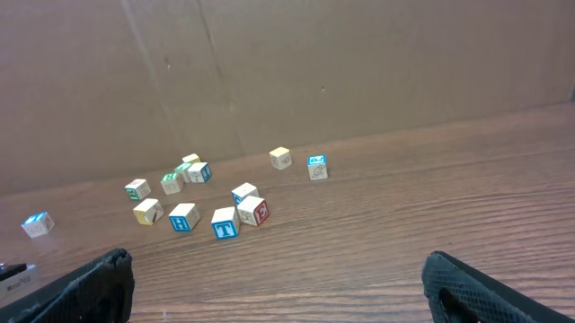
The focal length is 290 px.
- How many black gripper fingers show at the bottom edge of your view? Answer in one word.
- Two
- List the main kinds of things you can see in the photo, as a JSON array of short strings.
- ["letter blocks", "wooden surface", "plain grey-brown wall", "black gripper fingers"]
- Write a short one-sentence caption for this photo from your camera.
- Small letter blocks lie scattered on a brown wooden surface in front of a plain wall.
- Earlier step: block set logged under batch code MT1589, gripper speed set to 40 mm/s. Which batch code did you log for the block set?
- Batch code MT1589
- From the camera, how far is the point at <359, 63>? Round it.
- It's roughly 55 cm from the lens.
- Is it the case that the spot at <499, 238> lies farther from the camera than the spot at <187, 232>?
- no
